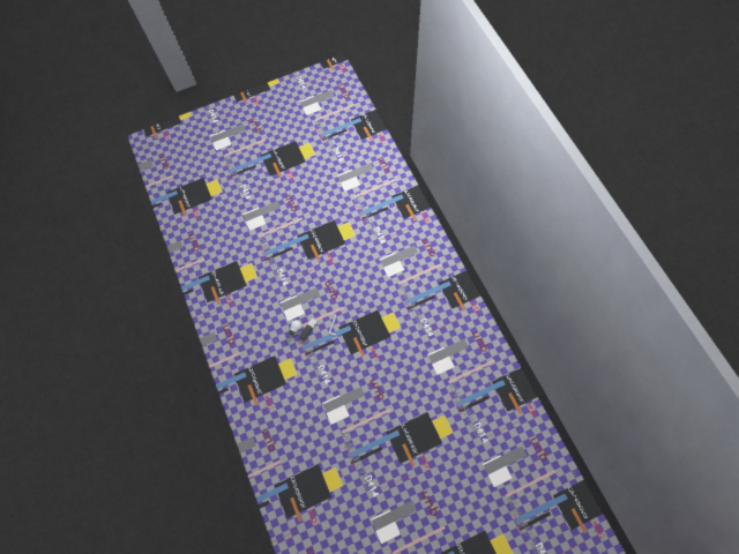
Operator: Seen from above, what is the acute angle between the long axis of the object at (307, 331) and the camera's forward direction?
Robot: 37°.
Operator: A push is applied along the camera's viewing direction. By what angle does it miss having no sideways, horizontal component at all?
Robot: 21°.
